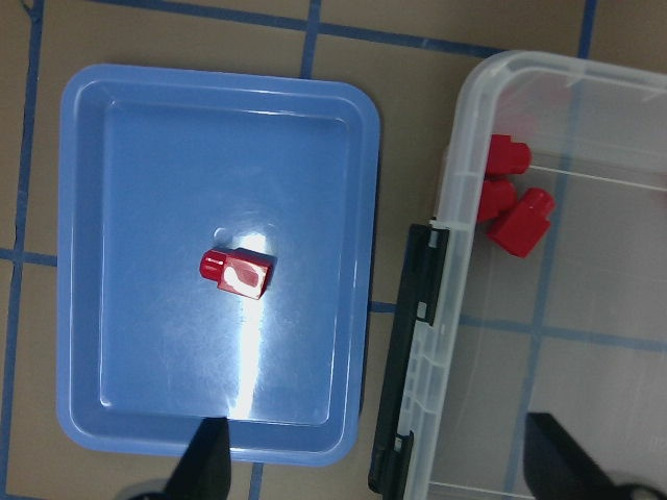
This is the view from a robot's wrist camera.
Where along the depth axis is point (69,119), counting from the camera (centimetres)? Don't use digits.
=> Forty centimetres
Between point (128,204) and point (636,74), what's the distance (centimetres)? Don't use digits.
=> Thirty-nine centimetres
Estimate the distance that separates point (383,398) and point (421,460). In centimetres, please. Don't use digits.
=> Five centimetres
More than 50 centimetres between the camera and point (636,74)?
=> No
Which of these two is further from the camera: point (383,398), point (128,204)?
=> Point (128,204)
